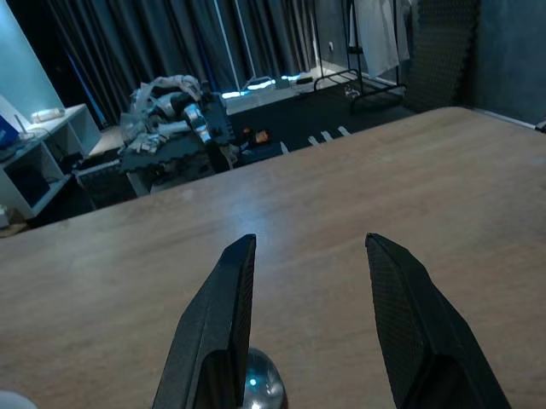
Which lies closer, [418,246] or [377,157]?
[418,246]

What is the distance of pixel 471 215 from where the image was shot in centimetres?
31.2

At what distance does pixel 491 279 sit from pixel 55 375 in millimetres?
329

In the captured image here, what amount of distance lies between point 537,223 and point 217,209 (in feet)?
1.039

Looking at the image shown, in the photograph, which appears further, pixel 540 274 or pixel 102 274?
pixel 102 274

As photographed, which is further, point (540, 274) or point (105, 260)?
point (105, 260)

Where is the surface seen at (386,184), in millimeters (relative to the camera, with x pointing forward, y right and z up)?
(390, 129, 16)

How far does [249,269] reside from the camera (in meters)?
0.090

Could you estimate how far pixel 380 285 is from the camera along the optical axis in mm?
90

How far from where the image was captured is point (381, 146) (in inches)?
18.70

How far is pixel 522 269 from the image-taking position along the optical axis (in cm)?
24.6

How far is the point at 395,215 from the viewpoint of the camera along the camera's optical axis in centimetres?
33.7

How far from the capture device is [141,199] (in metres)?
0.493

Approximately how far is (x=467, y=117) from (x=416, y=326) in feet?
1.712

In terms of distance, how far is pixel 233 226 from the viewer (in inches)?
15.04

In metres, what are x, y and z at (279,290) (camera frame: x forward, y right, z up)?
(0.280, 0.006, -0.074)

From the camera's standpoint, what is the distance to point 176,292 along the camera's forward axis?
1.013ft

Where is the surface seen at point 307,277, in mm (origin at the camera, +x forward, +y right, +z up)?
(286, 29, -65)

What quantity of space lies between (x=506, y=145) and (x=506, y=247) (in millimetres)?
196

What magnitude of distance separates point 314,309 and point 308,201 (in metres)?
0.160

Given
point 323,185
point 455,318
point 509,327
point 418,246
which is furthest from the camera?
point 323,185

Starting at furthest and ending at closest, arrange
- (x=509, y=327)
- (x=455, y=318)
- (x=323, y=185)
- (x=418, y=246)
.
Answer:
(x=323, y=185) → (x=418, y=246) → (x=509, y=327) → (x=455, y=318)

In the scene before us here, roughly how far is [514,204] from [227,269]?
1.061 ft
